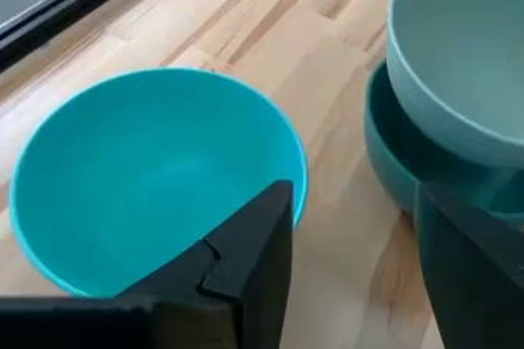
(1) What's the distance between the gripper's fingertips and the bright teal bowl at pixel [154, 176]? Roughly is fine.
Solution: 0.23 meters
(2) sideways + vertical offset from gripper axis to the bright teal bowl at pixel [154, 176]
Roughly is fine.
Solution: left 0.12 meters / down 0.08 meters
